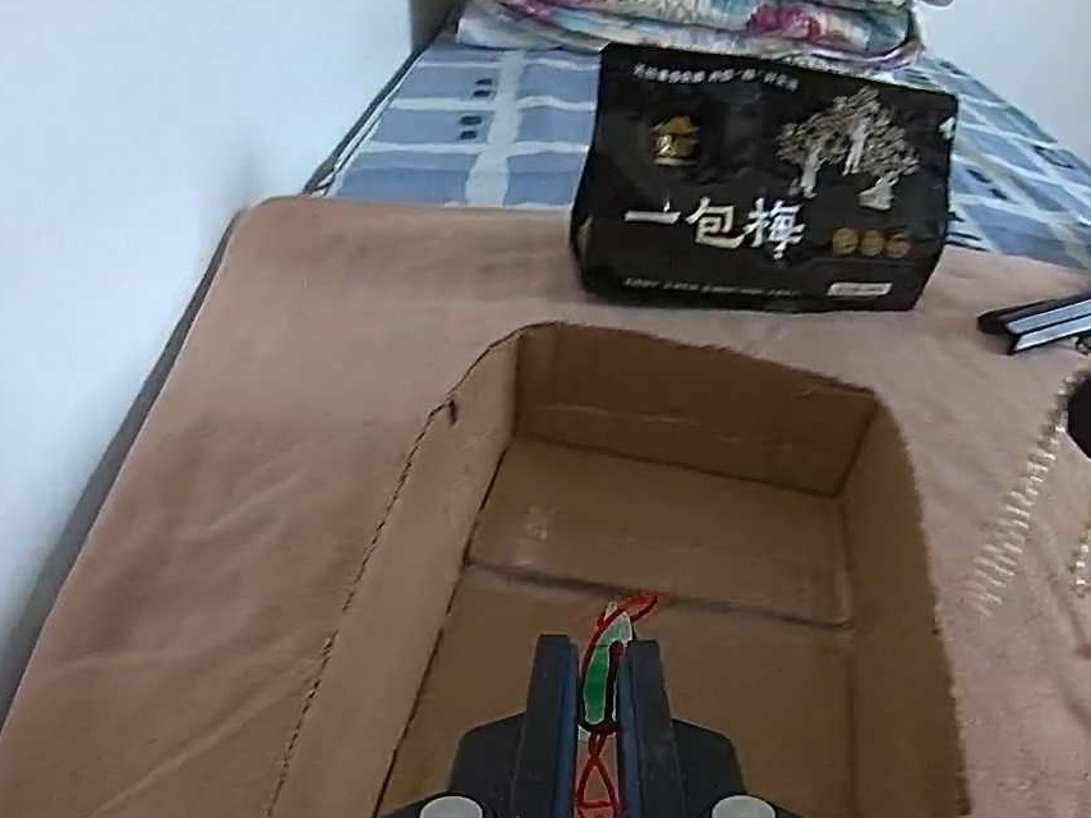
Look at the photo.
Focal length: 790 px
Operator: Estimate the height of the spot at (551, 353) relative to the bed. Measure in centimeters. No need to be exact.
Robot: 5
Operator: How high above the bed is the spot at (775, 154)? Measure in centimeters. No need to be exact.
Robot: 9
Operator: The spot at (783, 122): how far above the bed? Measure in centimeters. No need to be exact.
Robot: 11
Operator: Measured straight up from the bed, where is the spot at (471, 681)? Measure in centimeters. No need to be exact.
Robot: 0
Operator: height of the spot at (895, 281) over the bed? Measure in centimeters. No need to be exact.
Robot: 2
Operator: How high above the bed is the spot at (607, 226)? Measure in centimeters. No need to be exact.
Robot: 5
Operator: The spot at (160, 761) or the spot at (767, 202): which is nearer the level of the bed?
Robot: spot at (160, 761)
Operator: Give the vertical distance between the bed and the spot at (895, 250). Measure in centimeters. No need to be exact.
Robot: 4
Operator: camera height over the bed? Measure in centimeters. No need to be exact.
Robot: 24
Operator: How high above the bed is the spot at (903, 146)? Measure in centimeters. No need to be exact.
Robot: 11
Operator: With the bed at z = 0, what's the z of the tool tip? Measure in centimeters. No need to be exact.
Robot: 13
